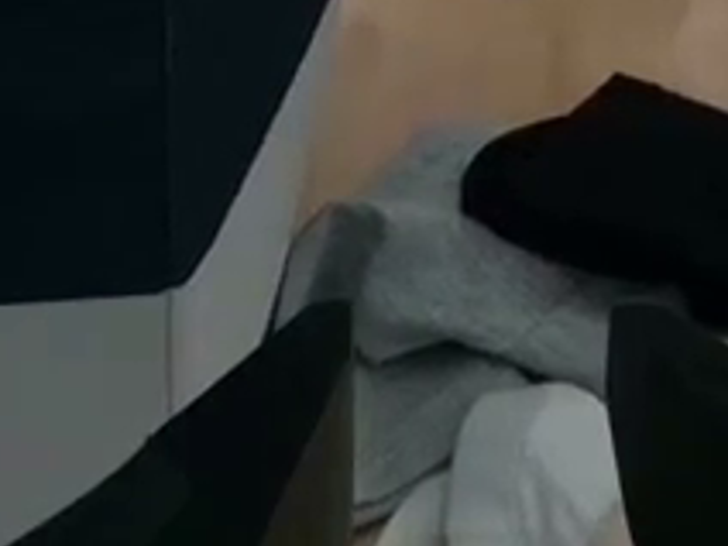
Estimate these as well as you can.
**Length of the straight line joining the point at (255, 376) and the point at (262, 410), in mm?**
7 mm

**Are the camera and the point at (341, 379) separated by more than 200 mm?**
nope

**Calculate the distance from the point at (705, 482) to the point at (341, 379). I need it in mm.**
29 mm

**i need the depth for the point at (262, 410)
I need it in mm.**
82 mm

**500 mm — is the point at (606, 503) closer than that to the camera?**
yep

